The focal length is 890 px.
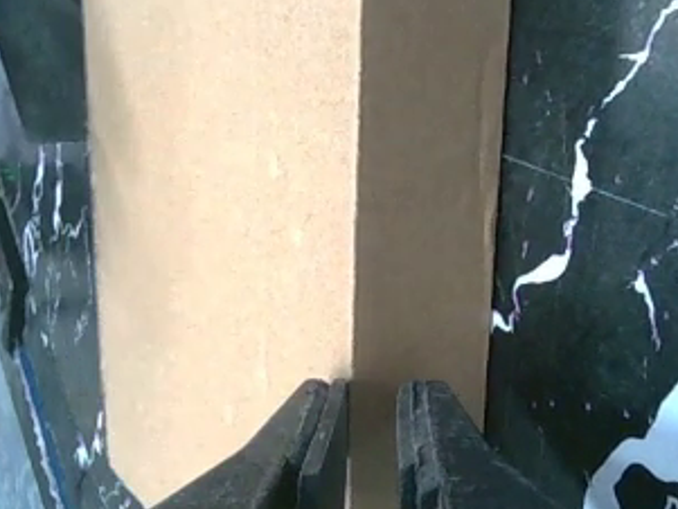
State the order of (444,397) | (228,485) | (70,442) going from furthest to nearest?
(70,442), (444,397), (228,485)

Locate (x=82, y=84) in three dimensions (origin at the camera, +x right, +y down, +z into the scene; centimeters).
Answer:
(-8.1, -5.4, 29.3)

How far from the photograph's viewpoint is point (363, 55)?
134mm

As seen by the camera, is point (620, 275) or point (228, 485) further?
point (620, 275)

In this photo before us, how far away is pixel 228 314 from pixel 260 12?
0.060 m

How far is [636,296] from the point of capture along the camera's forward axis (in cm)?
13.0

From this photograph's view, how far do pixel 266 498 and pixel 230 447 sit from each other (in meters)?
0.098

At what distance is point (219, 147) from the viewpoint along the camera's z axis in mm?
178

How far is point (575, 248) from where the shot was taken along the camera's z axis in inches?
5.53

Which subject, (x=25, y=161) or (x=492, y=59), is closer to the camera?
(x=492, y=59)

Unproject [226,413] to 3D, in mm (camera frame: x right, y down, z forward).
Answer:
(-23, 33, 187)

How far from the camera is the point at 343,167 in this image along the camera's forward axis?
14.0 cm

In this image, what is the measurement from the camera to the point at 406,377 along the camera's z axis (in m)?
0.150

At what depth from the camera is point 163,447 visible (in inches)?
8.70

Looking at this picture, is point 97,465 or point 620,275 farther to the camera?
point 97,465

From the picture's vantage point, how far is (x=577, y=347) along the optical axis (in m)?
0.142

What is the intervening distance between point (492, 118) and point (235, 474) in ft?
0.257

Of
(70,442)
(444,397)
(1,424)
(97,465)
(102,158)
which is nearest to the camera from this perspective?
(444,397)

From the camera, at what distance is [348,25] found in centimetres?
13.6

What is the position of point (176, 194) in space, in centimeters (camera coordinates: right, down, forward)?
(-3.5, -1.3, 19.8)

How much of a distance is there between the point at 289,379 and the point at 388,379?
0.90 inches

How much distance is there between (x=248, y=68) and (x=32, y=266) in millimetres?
374

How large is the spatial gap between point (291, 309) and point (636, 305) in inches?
2.38
